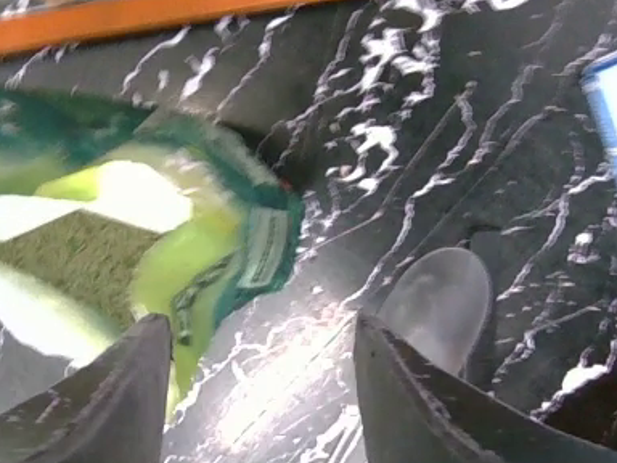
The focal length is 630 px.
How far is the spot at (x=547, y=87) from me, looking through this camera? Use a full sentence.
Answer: The photo places the spot at (x=547, y=87) at a depth of 378 mm.
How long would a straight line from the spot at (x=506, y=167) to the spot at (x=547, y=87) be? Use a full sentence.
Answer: Measured point to point, the spot at (x=506, y=167) and the spot at (x=547, y=87) are 51 mm apart.
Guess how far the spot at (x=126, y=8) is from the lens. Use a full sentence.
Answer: The range from the camera to the spot at (x=126, y=8) is 377 mm.
